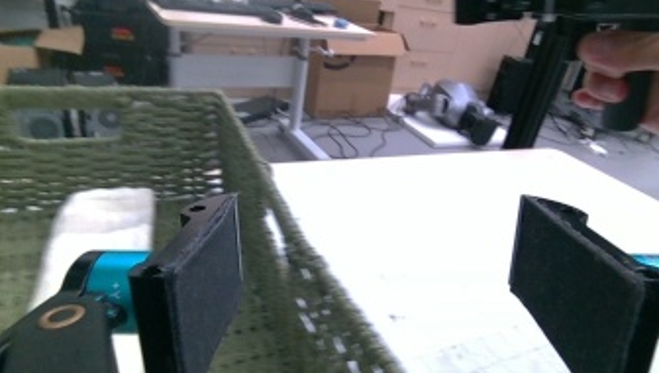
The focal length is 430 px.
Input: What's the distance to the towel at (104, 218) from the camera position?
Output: About 36.2 cm.
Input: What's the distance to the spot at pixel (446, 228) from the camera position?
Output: About 47.7 cm.
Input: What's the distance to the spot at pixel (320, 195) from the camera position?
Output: About 50.4 cm.
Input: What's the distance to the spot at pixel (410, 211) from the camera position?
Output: About 50.2 cm.
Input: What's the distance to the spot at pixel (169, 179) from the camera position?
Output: About 42.4 cm.
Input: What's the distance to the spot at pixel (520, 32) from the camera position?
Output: About 339.1 cm.
